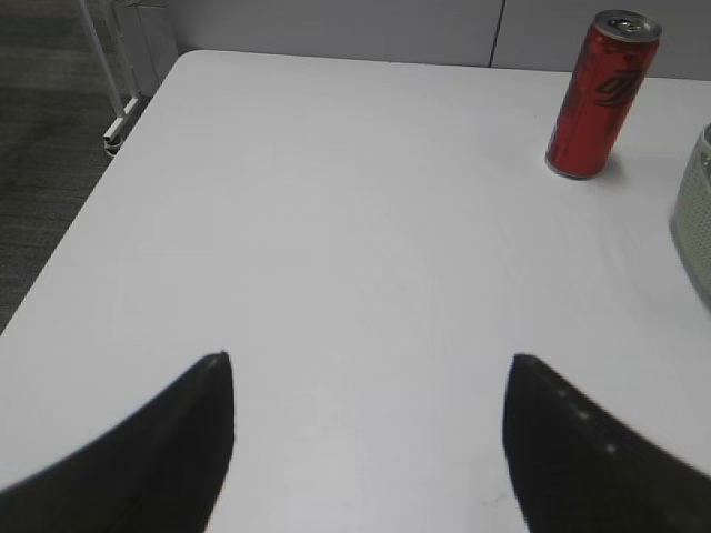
how about the red drink can at <620, 43>, up or down from the gripper's centerline in the gripper cam? Answer: Pointing the TCP at the red drink can at <620, 43> means moving it in the image up.
how much to nudge the hand left or right for the red drink can at <620, 43>
[cm] Answer: In the left-right direction, the red drink can at <620, 43> is displaced from the claw by 20.1 cm to the right.
How far forward must the end effector still travel before its fingertips draw even with the red drink can at <620, 43> in cm? Answer: The forward distance from the fingertips along the tool axis to the red drink can at <620, 43> is 36.1 cm.
